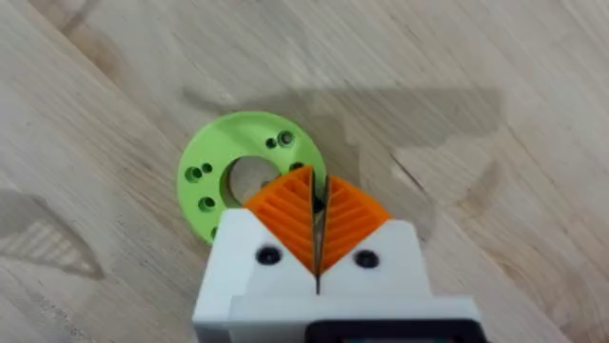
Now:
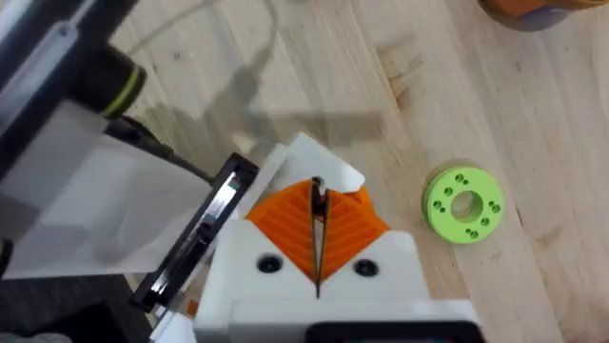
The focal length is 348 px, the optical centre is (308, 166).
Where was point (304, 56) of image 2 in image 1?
out of view
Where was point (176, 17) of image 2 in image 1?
out of view
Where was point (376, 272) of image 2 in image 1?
on the gripper
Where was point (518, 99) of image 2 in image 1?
out of view
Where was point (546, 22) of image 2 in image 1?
out of view
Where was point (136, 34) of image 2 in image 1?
out of view
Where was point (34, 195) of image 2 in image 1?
out of view
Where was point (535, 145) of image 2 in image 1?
[379, 43]
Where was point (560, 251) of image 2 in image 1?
[512, 206]
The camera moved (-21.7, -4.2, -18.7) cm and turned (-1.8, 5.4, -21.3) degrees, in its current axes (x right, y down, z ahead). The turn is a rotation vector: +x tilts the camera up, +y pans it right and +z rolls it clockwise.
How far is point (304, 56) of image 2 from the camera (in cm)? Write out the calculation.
In image 1: out of view, so can't triangulate
Depth by eye ~ 37.9 cm
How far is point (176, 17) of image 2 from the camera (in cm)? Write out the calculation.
In image 1: out of view, so can't triangulate
Depth by eye ~ 36.4 cm
